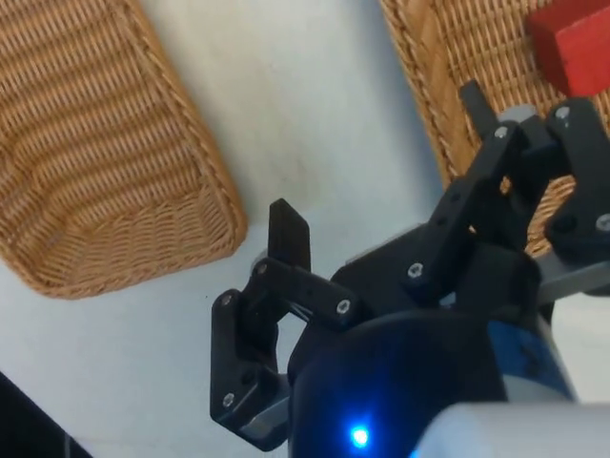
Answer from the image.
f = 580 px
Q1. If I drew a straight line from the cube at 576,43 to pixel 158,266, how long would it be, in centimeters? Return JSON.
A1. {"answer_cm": 32.7}

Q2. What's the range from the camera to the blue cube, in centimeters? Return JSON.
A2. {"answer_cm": null}

